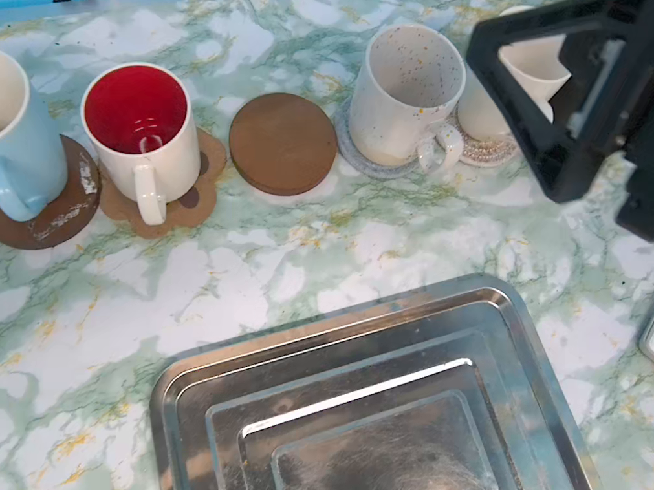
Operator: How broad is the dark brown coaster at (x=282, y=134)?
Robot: ~10.9 centimetres.
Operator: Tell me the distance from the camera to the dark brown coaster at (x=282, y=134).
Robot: ~44.8 centimetres.
